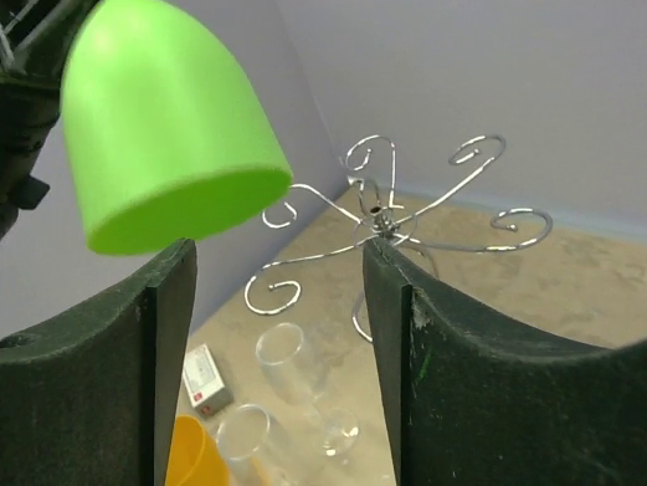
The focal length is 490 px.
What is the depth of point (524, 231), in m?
0.78
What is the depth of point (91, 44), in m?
0.19
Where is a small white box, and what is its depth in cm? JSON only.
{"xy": [209, 393], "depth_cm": 72.8}
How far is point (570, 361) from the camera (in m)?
0.04
